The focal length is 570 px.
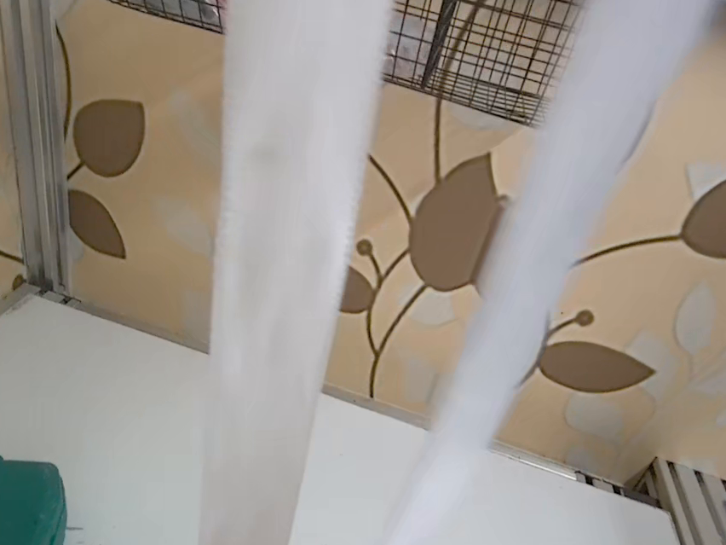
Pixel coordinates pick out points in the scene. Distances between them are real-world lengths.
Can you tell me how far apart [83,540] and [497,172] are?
45.0cm

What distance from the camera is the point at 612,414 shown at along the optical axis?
2.056 ft

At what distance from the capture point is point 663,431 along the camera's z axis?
62.3cm

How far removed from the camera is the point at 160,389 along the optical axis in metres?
0.530

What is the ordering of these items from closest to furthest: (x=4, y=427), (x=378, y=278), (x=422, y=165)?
1. (x=4, y=427)
2. (x=422, y=165)
3. (x=378, y=278)

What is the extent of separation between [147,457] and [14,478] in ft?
0.398

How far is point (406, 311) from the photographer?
621 mm

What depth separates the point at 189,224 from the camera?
2.046 feet

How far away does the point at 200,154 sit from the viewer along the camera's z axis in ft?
1.932

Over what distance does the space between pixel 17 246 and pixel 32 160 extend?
94 millimetres

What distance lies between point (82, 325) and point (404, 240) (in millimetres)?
346

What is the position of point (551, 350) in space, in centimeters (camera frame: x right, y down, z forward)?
(19.7, 7.9, 60.9)

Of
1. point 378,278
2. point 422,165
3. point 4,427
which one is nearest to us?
point 4,427

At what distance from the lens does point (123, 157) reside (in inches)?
23.83

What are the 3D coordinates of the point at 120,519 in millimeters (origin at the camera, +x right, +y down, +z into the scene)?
(-184, 176, 405)

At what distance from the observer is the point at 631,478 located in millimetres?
655

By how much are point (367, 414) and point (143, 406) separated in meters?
0.219

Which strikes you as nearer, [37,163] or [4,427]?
[4,427]

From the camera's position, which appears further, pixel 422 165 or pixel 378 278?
pixel 378 278

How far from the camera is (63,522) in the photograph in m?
0.363

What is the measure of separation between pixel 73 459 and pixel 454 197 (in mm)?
404

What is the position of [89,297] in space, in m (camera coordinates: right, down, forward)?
(-0.340, 0.030, 0.687)
